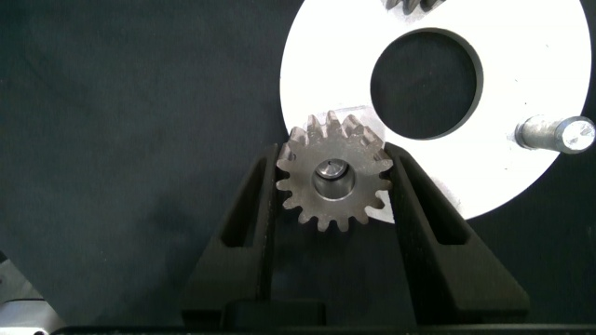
* **closer to camera (the point at (x=179, y=150) vs the white disc at (x=520, y=117)):** the white disc at (x=520, y=117)
* **the point at (x=498, y=239) behind the point at (x=238, y=276) (depth):** 8.5 centimeters
* **the point at (x=181, y=204) range from camera:** 17.4 centimeters
